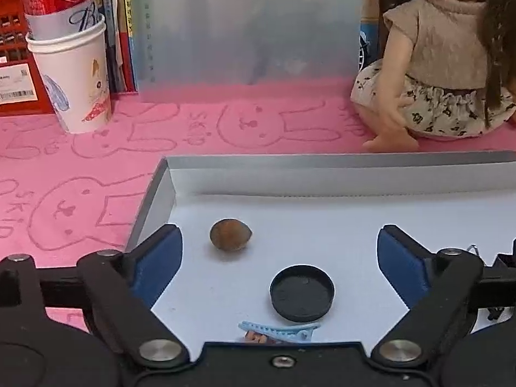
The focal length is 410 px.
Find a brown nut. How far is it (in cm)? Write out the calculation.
Position in the image: (230, 234)
Endpoints: (212, 226), (246, 244)
Span in pixels = sqrt((246 - 212)^2 + (244 - 226)^2) = 38 px
Actual span ≈ 2.2 cm
Distance from the camera = focal length * actual span / span in pixels = 410 * 2.2 / 38 = 23.7 cm
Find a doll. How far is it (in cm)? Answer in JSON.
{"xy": [455, 22], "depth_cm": 31.5}
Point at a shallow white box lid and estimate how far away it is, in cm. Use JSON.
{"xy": [340, 168], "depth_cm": 26.4}
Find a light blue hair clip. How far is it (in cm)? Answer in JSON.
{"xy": [279, 331], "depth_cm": 17.4}
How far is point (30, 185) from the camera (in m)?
0.283
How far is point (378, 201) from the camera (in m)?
0.268
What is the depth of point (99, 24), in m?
0.320
